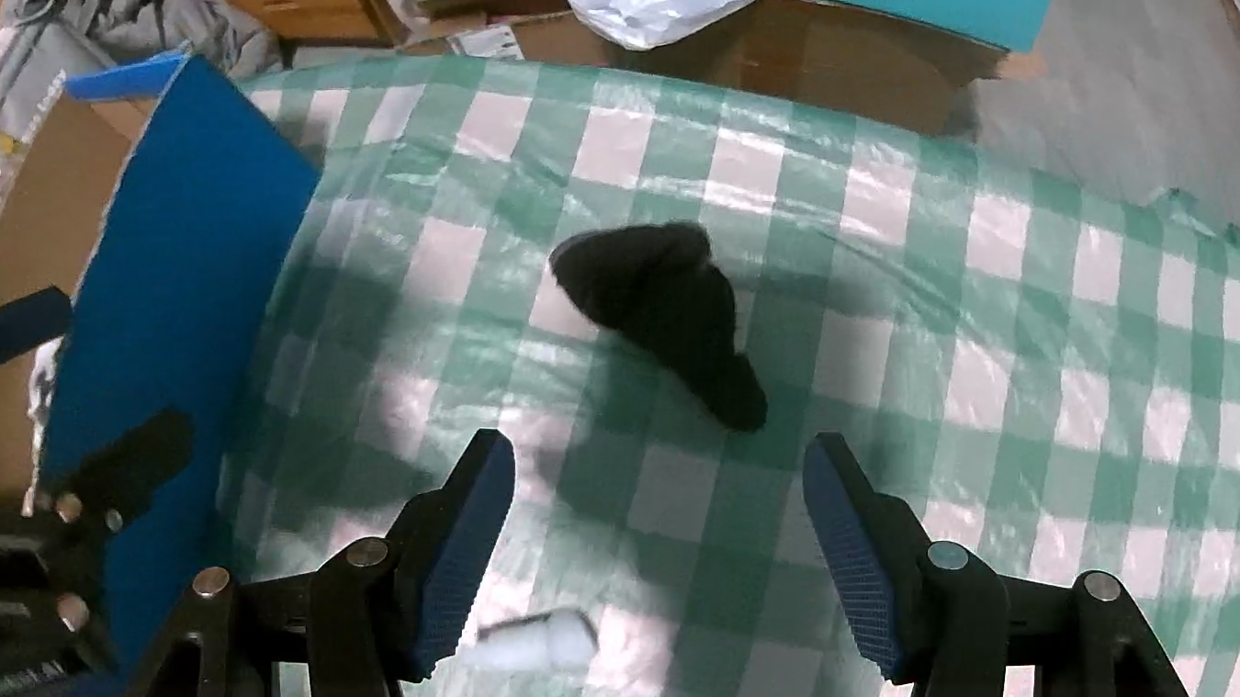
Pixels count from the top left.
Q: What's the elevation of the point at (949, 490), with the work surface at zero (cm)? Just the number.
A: 0.0
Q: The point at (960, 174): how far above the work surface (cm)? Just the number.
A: 1.6
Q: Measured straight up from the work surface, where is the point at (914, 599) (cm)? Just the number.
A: 14.7
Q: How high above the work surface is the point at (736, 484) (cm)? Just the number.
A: 0.0
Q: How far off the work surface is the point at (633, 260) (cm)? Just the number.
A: 3.6
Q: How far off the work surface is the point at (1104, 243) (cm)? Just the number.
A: 1.8
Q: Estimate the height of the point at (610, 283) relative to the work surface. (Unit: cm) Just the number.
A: 3.2
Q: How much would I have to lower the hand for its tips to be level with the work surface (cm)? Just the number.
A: 9.0
